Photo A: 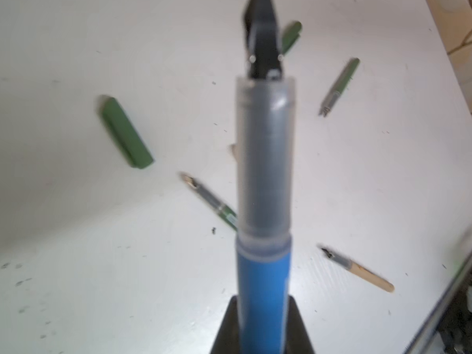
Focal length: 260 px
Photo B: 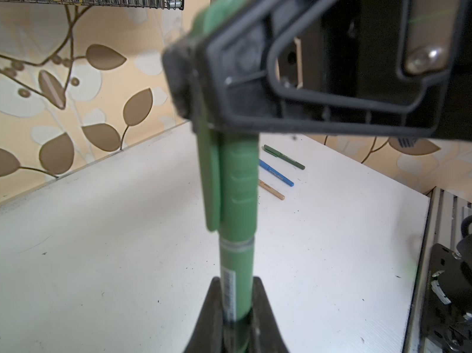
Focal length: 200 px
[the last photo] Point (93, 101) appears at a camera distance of 483 mm.
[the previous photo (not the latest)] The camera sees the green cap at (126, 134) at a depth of 221 mm.
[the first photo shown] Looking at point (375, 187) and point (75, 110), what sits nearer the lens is point (75, 110).
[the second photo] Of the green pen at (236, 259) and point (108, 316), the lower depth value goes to the green pen at (236, 259).
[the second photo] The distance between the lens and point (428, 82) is 57 mm.
